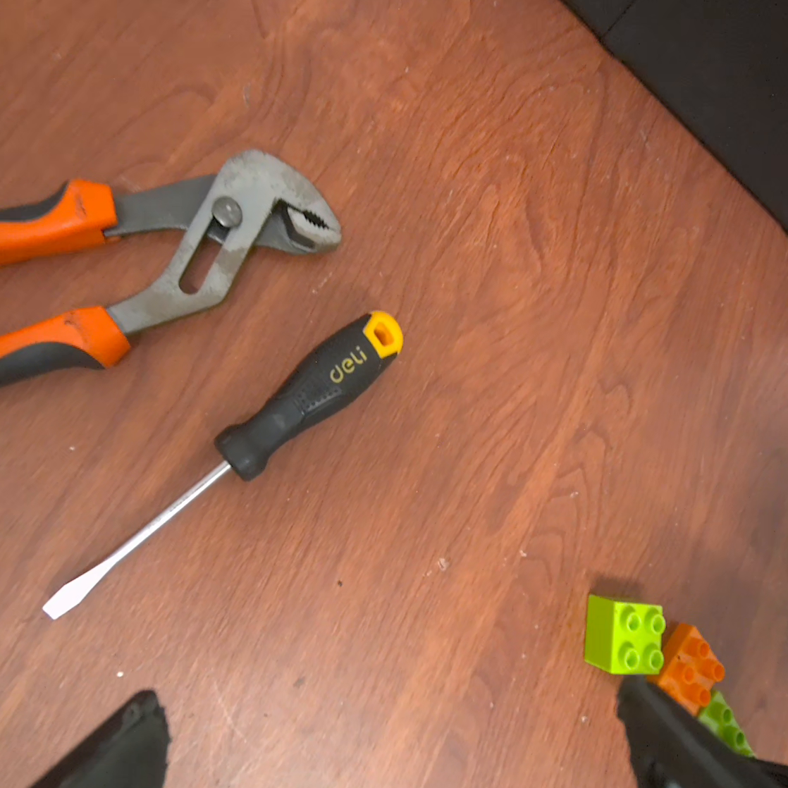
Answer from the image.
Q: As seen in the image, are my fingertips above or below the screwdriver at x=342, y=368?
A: Below.
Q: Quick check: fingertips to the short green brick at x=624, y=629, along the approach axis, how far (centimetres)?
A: 10.7 centimetres.
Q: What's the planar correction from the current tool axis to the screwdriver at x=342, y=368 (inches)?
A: 1.0 inches left, 0.8 inches up.
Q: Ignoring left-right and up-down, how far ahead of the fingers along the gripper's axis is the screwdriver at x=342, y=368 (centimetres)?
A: 12.1 centimetres.
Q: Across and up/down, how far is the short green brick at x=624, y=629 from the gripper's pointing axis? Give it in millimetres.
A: 112 millimetres right, 104 millimetres down.
